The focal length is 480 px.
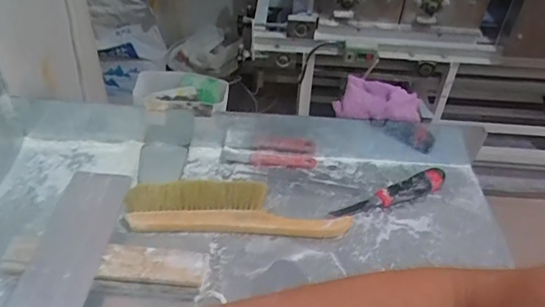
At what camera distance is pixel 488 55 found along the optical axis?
5.241ft

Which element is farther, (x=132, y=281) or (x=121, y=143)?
(x=121, y=143)

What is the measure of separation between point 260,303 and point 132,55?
162.8cm

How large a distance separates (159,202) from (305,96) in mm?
1086

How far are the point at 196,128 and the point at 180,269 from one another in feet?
0.888

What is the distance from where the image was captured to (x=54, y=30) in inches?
39.03

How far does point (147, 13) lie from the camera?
5.692 feet

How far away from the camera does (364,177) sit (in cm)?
85.7

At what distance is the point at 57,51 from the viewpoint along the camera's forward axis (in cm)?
101.2

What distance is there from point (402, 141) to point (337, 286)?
58.0cm

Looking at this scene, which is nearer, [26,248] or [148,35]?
[26,248]

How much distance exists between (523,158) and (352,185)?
1604 mm

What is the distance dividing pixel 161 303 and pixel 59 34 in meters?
0.654

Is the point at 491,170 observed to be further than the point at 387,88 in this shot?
Yes

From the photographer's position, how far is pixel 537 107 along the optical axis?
2.506 metres

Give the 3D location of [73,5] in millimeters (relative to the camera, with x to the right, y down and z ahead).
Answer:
(-435, -323, 1048)

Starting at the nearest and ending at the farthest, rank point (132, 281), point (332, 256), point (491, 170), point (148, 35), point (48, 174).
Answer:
1. point (132, 281)
2. point (332, 256)
3. point (48, 174)
4. point (148, 35)
5. point (491, 170)

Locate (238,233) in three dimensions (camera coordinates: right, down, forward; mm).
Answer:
(-52, 123, 735)

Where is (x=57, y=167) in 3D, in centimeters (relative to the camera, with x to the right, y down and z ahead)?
(-36.4, 2.4, 81.4)

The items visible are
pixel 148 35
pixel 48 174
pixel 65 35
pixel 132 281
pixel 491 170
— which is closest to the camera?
pixel 132 281

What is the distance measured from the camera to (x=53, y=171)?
0.806m

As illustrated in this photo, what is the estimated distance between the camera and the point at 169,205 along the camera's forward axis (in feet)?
2.440

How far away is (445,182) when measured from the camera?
845 mm
